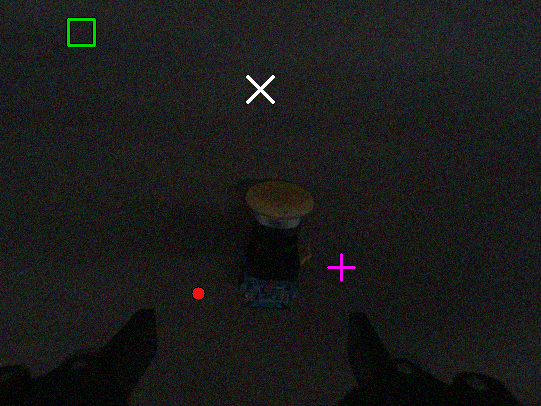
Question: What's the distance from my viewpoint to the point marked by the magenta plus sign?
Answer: approx. 0.236 metres

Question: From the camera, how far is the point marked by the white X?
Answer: approx. 0.180 metres

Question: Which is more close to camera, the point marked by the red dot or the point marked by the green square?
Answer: the point marked by the green square

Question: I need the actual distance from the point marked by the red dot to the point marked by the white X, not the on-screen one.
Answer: approx. 0.148 metres

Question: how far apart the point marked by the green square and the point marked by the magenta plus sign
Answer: approx. 0.208 metres

